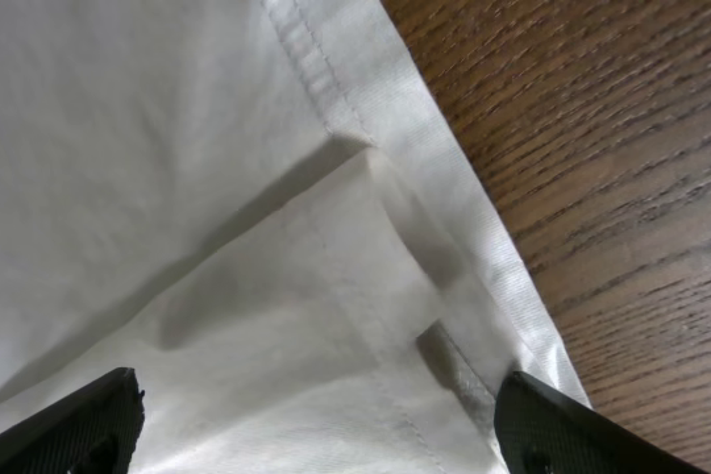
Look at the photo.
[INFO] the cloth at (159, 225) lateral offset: Left: 4cm
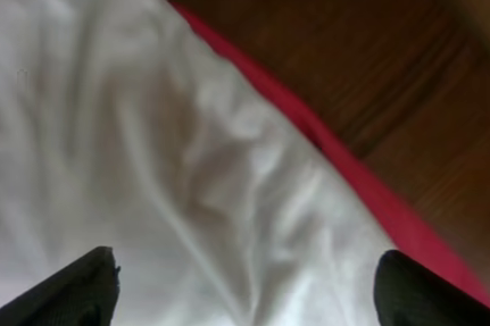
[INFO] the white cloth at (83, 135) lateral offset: Left: 7cm
